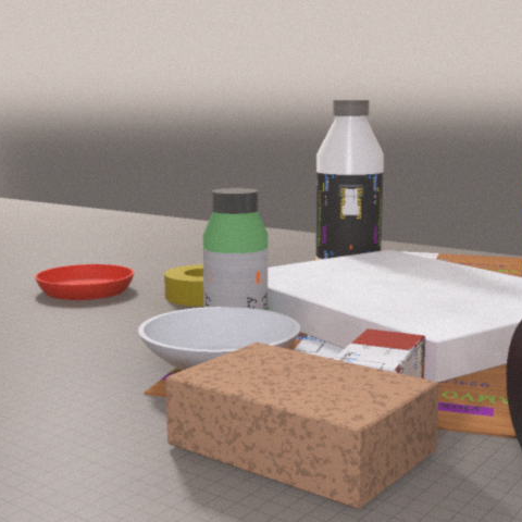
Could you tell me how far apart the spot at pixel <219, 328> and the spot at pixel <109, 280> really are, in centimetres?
21.4

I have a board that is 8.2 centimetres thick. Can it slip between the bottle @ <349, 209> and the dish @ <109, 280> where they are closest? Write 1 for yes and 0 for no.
1

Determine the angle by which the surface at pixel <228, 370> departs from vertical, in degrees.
90

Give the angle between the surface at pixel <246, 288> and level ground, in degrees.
90

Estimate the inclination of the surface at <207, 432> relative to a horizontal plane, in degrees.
90

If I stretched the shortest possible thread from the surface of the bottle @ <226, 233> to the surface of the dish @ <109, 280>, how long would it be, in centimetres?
10.8

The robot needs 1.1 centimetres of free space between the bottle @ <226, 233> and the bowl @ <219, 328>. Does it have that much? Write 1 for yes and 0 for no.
1

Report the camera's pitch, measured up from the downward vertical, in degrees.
79

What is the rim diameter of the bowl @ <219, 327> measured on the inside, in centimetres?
8.5

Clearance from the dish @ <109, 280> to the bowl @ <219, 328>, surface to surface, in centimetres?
14.7

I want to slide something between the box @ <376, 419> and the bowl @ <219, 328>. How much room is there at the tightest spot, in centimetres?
1.0

